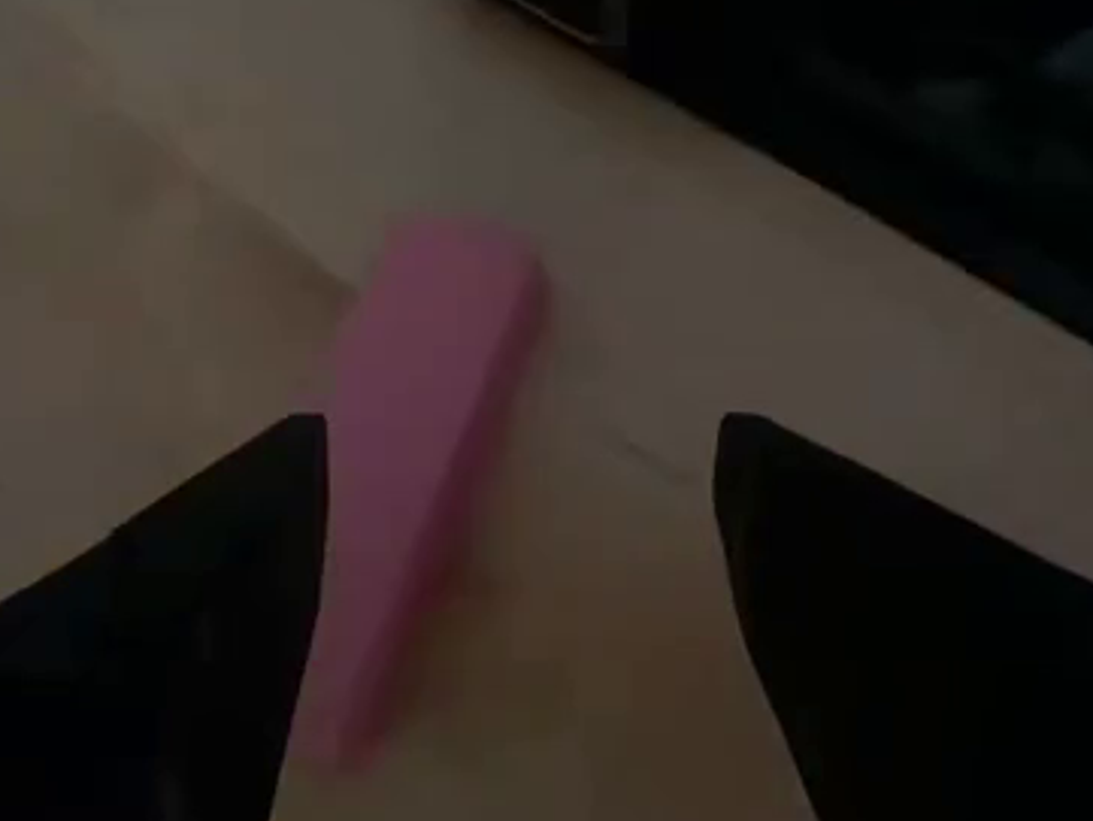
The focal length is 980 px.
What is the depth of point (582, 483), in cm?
14.8
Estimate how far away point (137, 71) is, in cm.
19.1
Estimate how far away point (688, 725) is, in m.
0.134
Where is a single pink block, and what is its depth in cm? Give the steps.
Position in the image: (428, 422)
Opposite edges: (293, 748), (480, 223)
Apparent span = sqrt((480 - 293)^2 + (748 - 223)^2) = 557 px
True span ≈ 8.2 cm
Depth = focal length * true span / apparent span = 980 * 8.2 / 557 = 14.4 cm
